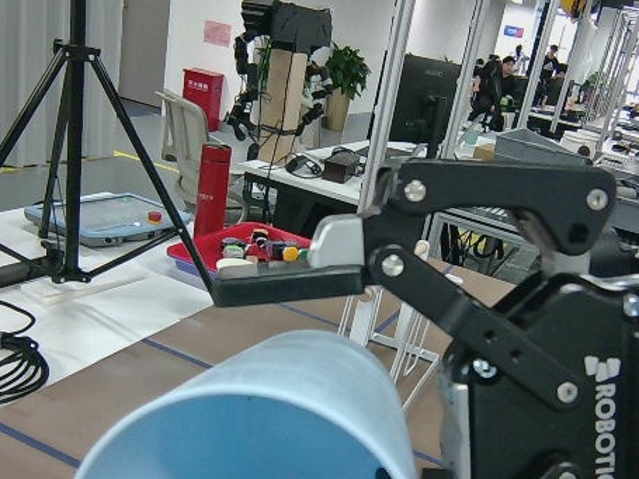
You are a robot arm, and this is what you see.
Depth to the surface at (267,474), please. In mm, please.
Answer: 202 mm
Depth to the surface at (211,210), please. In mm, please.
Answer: 1481 mm
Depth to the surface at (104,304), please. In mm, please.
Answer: 1150 mm
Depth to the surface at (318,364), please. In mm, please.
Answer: 169 mm
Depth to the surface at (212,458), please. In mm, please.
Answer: 195 mm
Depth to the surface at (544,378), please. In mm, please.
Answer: 166 mm
